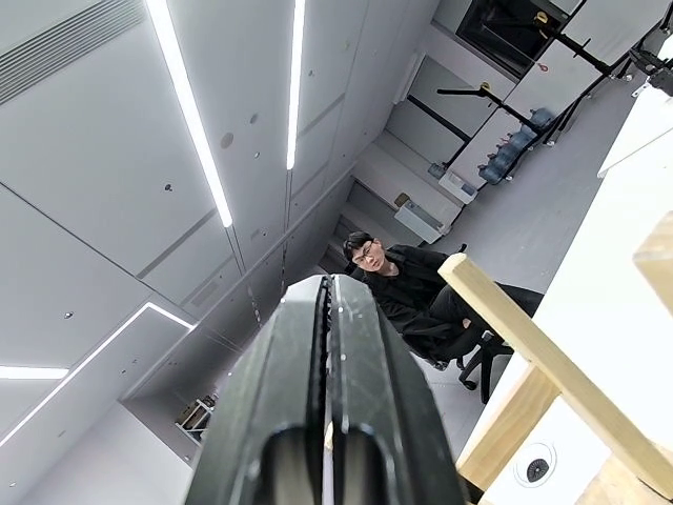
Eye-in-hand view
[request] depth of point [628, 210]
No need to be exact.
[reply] 55 cm
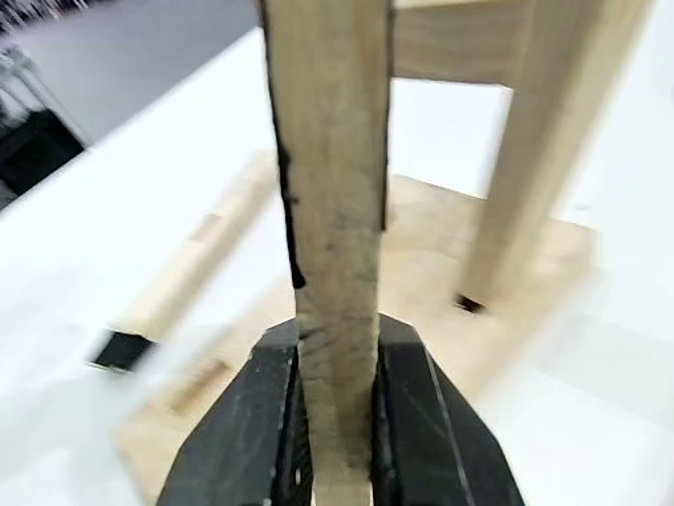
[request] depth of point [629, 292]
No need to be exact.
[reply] 20 cm
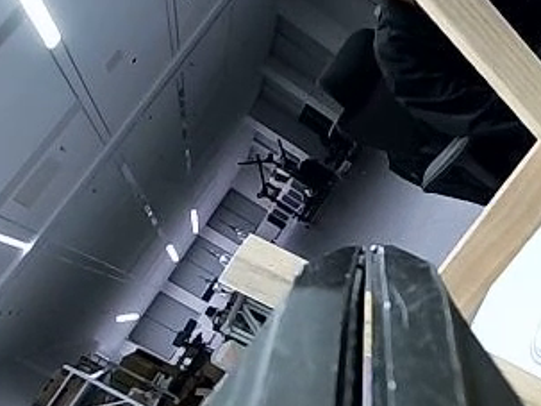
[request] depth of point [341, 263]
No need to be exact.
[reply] 8 cm
